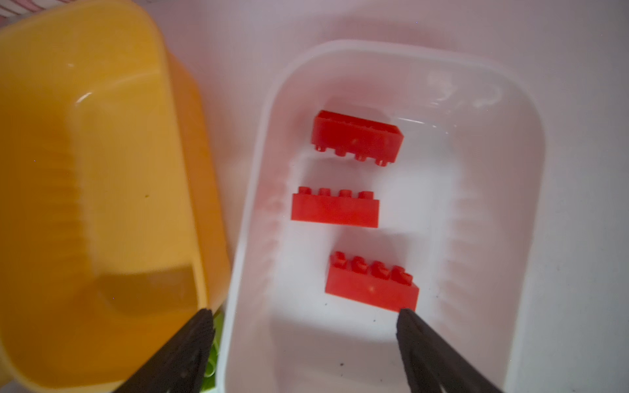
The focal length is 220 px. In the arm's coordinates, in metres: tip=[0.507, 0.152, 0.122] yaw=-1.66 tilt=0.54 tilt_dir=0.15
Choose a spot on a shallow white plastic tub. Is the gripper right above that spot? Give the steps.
Shallow white plastic tub: pixel (304, 340)
Spot straight below the gripper: (316, 263)
Offset right in the image ≈ -0.009 m
Offset up in the image ≈ -0.063 m
Image right, in the arm's axes = (cos(yaw), sin(yaw)) = (cos(-1.66), sin(-1.66)) = (-0.089, -0.996)
Image up, in the arm's axes = (-sin(yaw), cos(yaw)) = (0.996, -0.089)
Move = offset right × image right + offset up × image up = -0.009 × (-0.089, -0.996) + (-0.063) × (0.996, -0.089) = (-0.062, 0.015) m
Goal = tip + move = (0.507, 0.152) + (-0.062, 0.015) = (0.445, 0.167) m
Length of the move = √((-0.062)² + 0.015²) = 0.064 m
Lined up (within 0.02 m)? 0.064 ≥ 0.02, so no
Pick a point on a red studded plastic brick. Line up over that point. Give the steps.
Red studded plastic brick: pixel (374, 285)
Spot straight below the gripper: (316, 263)
Offset right in the image ≈ 0.045 m
Offset up in the image ≈ -0.007 m
Image right, in the arm's axes = (cos(yaw), sin(yaw)) = (cos(-1.66), sin(-1.66)) = (-0.089, -0.996)
Image up, in the arm's axes = (-sin(yaw), cos(yaw)) = (0.996, -0.089)
Move = offset right × image right + offset up × image up = 0.045 × (-0.089, -0.996) + (-0.007) × (0.996, -0.089) = (-0.011, -0.044) m
Goal = tip + move = (0.507, 0.152) + (-0.011, -0.044) = (0.496, 0.108) m
Length of the move = √((-0.011)² + (-0.044)²) = 0.045 m
Lined up before the move (within 0.02 m)? 0.045 ≥ 0.02, so no
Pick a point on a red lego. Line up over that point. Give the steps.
Red lego: pixel (348, 134)
Spot straight below the gripper: (316, 263)
Offset right in the image ≈ 0.027 m
Offset up in the image ≈ 0.096 m
Image right, in the arm's axes = (cos(yaw), sin(yaw)) = (cos(-1.66), sin(-1.66)) = (-0.089, -0.996)
Image up, in the arm's axes = (-sin(yaw), cos(yaw)) = (0.996, -0.089)
Move = offset right × image right + offset up × image up = 0.027 × (-0.089, -0.996) + 0.096 × (0.996, -0.089) = (0.093, -0.035) m
Goal = tip + move = (0.507, 0.152) + (0.093, -0.035) = (0.600, 0.117) m
Length of the move = √(0.093² + (-0.035)²) = 0.099 m
Lined up before the move (within 0.02 m)? 0.099 ≥ 0.02, so no
